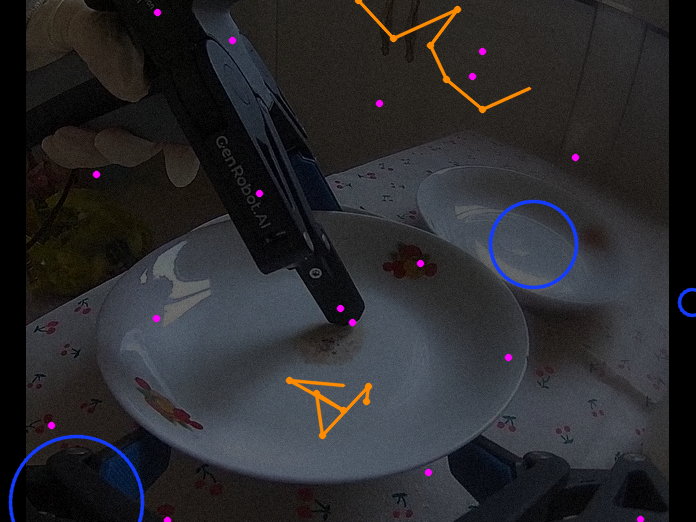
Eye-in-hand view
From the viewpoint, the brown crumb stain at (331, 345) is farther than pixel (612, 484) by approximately 10.4 centimetres.
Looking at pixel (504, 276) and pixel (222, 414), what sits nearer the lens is pixel (222, 414).
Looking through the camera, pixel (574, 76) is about 61.6 centimetres away.
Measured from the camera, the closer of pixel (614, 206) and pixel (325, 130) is pixel (614, 206).
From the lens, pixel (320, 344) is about 17.2 centimetres away.
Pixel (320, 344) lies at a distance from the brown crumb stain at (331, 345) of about 0.4 centimetres.
